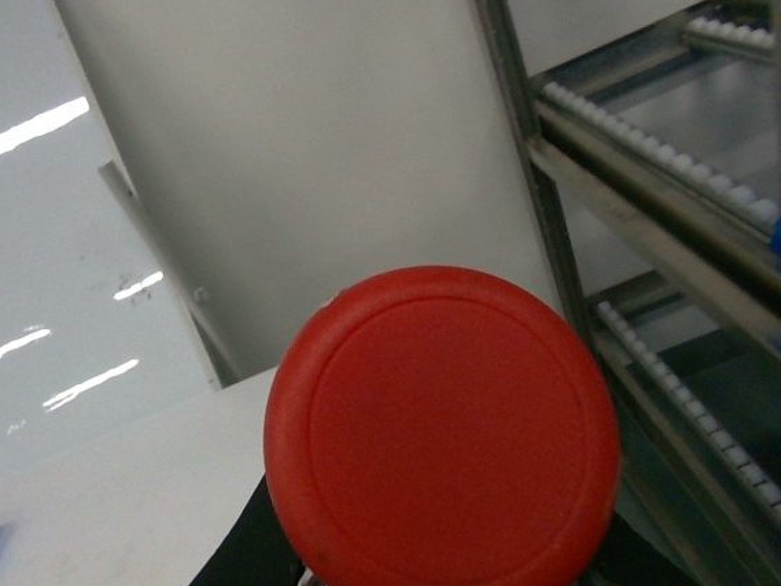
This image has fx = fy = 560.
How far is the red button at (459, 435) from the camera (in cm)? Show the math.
True size ≈ 4.1 cm
Edge pixels: (264, 435), (618, 435)
Apparent size = 618 - 264 = 354 px
Depth = focal length · true size / apparent size = 560 · 4.1 / 354 = 6.5 cm
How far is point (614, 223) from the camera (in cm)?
72.6
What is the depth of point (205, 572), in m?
0.062
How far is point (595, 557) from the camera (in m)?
0.065
